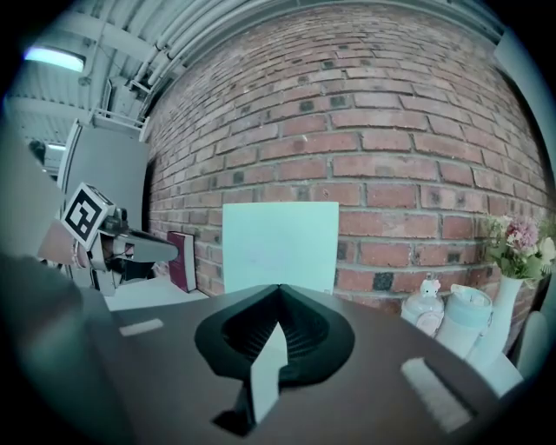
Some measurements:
1. Check whether the surface at (239, 114) lies at a greater depth than the surface at (309, 161). Answer yes or no.
Yes.
2. Depth of the surface at (336, 132) from the viewer? Measure in cm. Tell me briefly.
Depth: 24.6 cm.
3. Find the depth of the surface at (272, 209). Measure in cm. Tell me briefly.
It's 23.6 cm away.
